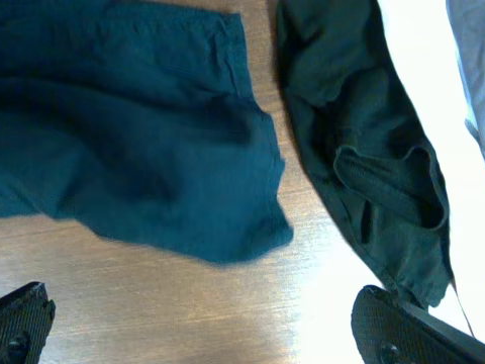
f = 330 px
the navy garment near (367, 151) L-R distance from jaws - 5.3 inches to the right.
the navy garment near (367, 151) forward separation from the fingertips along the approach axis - 7.1 inches.
